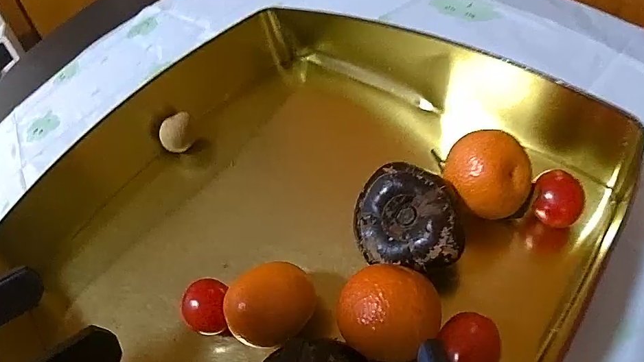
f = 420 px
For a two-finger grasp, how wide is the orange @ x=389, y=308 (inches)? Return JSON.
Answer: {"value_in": 1.5}
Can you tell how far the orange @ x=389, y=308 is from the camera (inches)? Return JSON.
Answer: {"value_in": 5.8}
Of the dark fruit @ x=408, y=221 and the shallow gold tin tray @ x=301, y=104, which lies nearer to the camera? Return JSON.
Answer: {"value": "dark fruit"}
